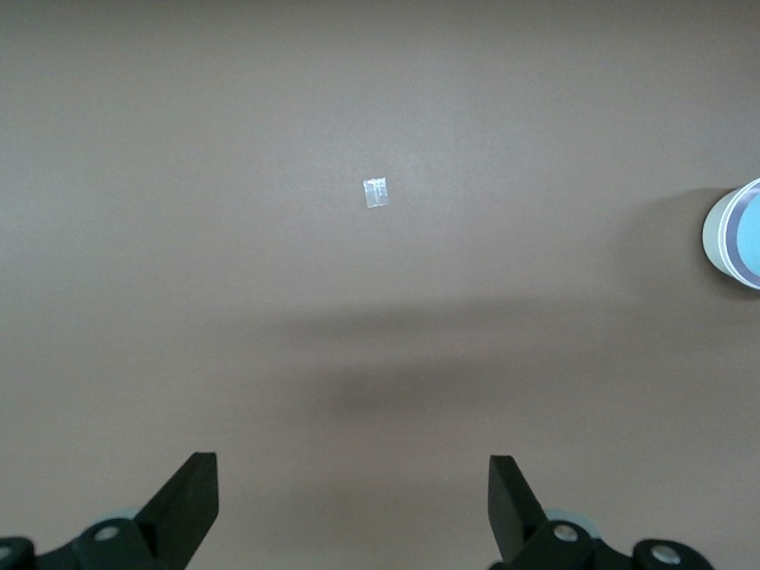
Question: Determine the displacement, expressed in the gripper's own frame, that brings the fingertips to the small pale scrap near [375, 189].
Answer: Right: 0.1 centimetres, up: 14.4 centimetres and forward: 36.6 centimetres.

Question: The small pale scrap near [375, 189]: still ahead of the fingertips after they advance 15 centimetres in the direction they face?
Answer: Yes.

